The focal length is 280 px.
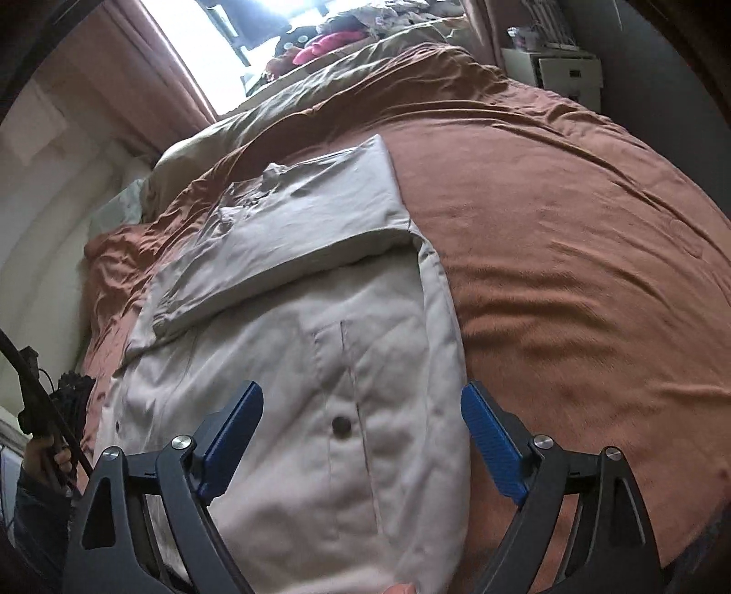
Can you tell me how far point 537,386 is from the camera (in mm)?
157

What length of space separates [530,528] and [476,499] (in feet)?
0.39

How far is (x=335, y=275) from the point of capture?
0.29 meters

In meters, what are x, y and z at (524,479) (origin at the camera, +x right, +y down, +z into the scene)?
(0.044, 0.048, 0.061)

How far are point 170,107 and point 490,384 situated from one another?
1754 millimetres

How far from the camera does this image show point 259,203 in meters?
0.49

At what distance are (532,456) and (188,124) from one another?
172.2 cm

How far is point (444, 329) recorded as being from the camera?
7.44 inches

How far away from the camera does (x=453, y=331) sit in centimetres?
18.7

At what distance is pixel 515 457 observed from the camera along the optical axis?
6.7 cm

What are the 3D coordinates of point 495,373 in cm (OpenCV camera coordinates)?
(8.6, 4.3, 17.5)

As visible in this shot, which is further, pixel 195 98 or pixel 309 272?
pixel 195 98

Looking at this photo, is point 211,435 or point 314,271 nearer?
point 211,435

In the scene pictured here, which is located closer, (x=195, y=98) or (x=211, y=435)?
(x=211, y=435)

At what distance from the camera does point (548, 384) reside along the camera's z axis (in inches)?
6.05

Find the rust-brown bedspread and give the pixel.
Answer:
(570, 274)

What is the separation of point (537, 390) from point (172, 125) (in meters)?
1.77

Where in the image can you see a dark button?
[341, 427]

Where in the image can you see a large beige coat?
(319, 364)

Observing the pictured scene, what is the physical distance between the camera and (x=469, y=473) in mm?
136
